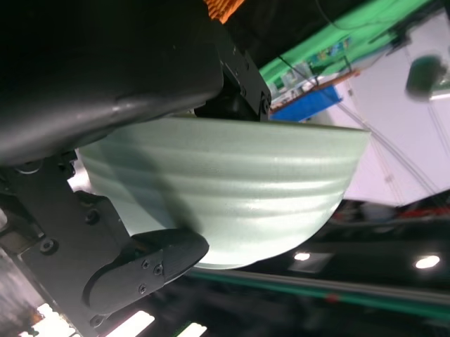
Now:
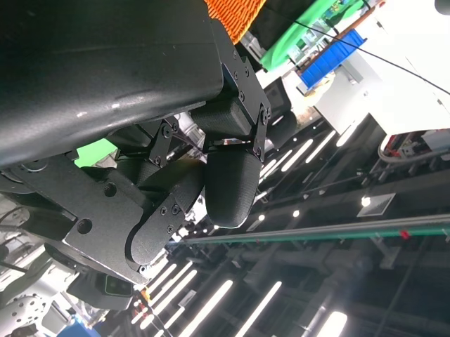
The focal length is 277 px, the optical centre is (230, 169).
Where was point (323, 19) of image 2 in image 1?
[307, 63]
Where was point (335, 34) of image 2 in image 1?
[315, 83]
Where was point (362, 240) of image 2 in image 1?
[291, 295]
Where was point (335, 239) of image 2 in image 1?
[265, 289]
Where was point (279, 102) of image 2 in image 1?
hidden
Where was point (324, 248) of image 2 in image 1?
[253, 297]
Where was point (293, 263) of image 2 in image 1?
[218, 307]
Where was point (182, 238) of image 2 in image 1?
hidden
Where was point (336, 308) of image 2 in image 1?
out of view
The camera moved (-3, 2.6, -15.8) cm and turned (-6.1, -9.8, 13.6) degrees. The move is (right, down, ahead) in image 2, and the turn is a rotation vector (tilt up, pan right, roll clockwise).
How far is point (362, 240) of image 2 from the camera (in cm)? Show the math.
In image 1: (291, 295)
Lens distortion: small
Without the rotation = (291, 295) rotated by (6.1, 9.8, -13.6) degrees = (365, 244)
Shift in y = 244 − 240 = 4 px, too small to triangulate
Depth by eye ≈ 442.0 cm
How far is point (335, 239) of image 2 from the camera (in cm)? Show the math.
In image 1: (265, 289)
Lens distortion: small
Without the rotation = (265, 289) rotated by (6.1, 9.8, -13.6) degrees = (336, 243)
Shift in y = 243 − 239 = 4 px, too small to triangulate
Depth by eye ≈ 480.1 cm
